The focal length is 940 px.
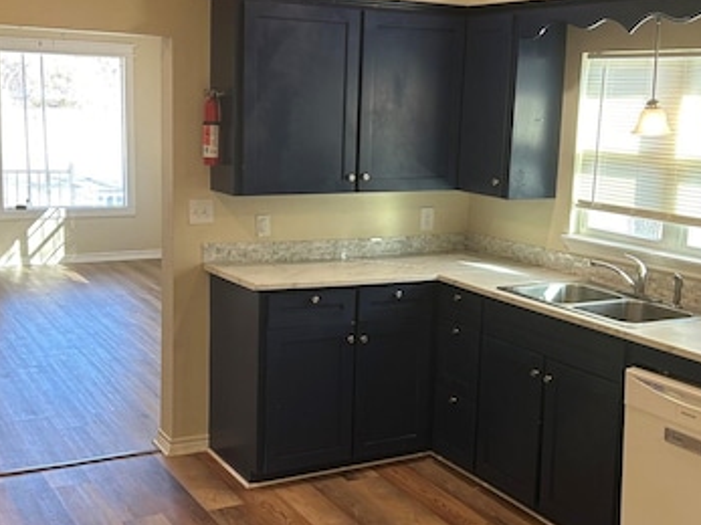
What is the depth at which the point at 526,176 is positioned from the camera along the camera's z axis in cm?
442

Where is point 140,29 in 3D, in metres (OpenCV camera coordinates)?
(-0.93, -1.04, 4.16)

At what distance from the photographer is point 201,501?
3999 mm

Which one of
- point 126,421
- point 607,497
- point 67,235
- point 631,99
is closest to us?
point 607,497

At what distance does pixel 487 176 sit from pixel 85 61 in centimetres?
602

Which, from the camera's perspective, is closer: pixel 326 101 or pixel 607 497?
pixel 607 497

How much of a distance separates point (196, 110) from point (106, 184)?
560cm

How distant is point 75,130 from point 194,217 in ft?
18.0

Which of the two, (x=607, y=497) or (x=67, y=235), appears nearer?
(x=607, y=497)

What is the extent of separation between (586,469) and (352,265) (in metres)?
1.51

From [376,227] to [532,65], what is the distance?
1.13m

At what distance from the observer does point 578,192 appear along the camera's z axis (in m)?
4.42

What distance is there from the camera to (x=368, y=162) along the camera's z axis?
4435mm

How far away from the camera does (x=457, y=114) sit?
15.2ft

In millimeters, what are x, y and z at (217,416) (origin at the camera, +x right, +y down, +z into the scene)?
(-636, 737, 4479)

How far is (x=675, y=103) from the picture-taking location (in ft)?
12.8

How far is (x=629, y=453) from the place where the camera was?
335 cm

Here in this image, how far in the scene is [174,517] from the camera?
384 centimetres

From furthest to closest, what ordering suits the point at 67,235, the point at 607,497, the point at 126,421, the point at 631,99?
the point at 67,235, the point at 126,421, the point at 631,99, the point at 607,497

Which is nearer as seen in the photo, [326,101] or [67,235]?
[326,101]

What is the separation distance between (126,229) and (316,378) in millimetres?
5993

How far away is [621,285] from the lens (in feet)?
13.5

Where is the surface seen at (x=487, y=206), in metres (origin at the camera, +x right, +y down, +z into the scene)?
(0.73, -0.29, 4.94)
